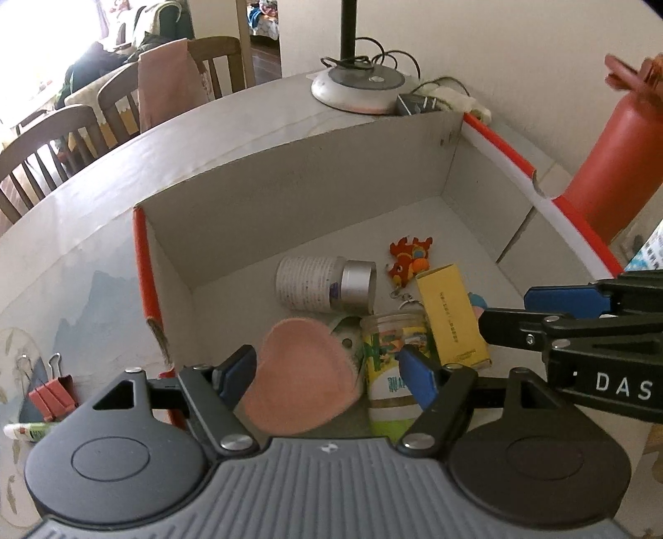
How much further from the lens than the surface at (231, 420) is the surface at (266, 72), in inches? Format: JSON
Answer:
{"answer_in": 83.0}
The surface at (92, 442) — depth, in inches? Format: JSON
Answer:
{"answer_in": 1.9}
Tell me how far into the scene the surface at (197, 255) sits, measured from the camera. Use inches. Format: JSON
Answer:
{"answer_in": 8.8}
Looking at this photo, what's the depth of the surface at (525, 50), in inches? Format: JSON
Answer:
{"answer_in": 13.5}
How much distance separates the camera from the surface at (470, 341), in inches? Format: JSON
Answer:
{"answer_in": 6.7}
